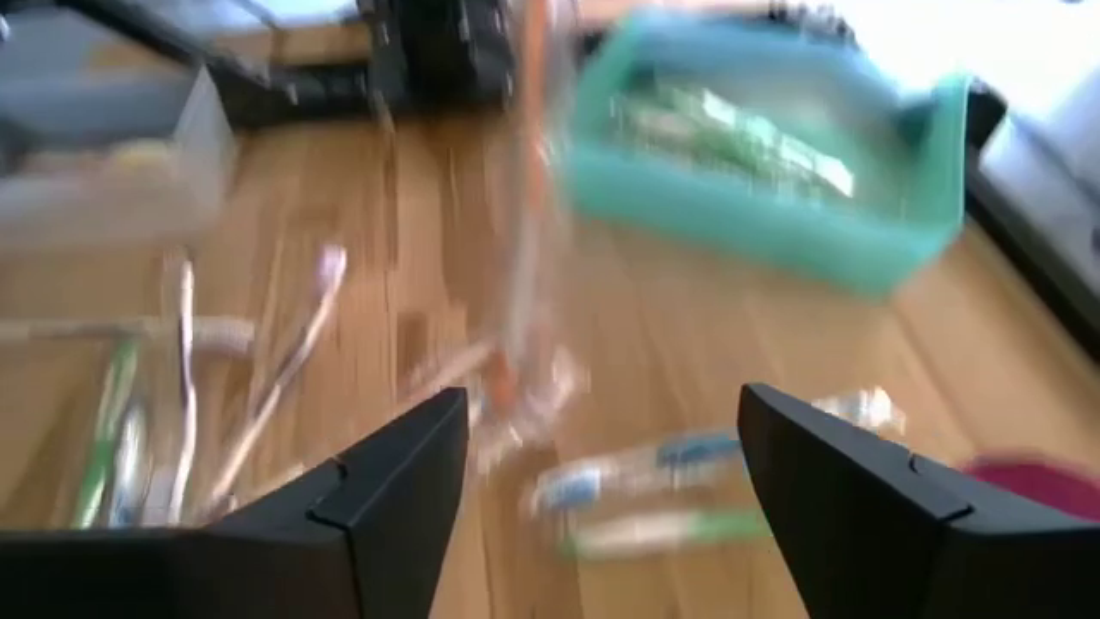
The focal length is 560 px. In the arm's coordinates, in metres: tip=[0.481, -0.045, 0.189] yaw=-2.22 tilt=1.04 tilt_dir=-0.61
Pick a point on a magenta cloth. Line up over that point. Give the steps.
Magenta cloth: at (1056, 487)
Where the gripper would land: (610, 607)
Offset right in the image: about 0.222 m
Offset up in the image: about 0.048 m
Image right, in the arm's axes = (cos(yaw), sin(yaw)) = (cos(-2.22), sin(-2.22)) = (-0.605, -0.797)
Image up, in the arm's axes = (-sin(yaw), cos(yaw)) = (0.797, -0.605)
Move = offset right * image right + offset up * image up = 0.222 * (-0.605, -0.797) + 0.048 * (0.797, -0.605) = (-0.096, -0.206) m
New position = tip + move = (0.481, -0.045) + (-0.096, -0.206) = (0.385, -0.251) m
Distance to move = sqrt((-0.096)^2 + (-0.206)^2) = 0.227 m
Lined up to begin with (within 0.02 m)? 0.227 >= 0.02, so no
